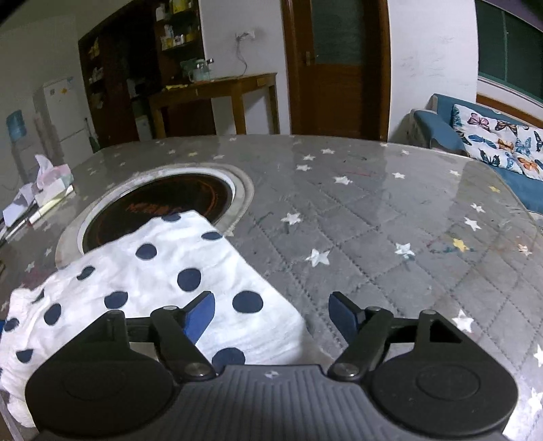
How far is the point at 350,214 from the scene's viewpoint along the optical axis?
0.913 ft

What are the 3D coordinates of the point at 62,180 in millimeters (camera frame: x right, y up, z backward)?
(-459, 120, -403)

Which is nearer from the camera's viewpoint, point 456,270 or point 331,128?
point 456,270

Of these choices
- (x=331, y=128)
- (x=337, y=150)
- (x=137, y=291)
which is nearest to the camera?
(x=137, y=291)

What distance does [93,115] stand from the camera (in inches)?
107.95

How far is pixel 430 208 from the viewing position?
27.5 centimetres

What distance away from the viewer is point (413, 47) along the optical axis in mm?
1279

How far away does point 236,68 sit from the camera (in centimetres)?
190.9

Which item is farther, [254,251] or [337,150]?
[337,150]

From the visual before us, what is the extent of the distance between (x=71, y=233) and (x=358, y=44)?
2348mm

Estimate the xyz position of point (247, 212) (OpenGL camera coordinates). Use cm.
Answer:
(-2.7, 2.7, -30.0)

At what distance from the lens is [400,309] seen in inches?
6.78

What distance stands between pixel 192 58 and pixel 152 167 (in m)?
2.320

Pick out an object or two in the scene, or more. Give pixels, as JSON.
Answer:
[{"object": "tissue pack", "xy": [54, 176]}, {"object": "blue sofa", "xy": [520, 186]}]

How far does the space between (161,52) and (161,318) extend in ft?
9.798

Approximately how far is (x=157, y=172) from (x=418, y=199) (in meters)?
0.456

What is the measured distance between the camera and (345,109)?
201.1 cm

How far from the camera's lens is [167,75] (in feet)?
7.165
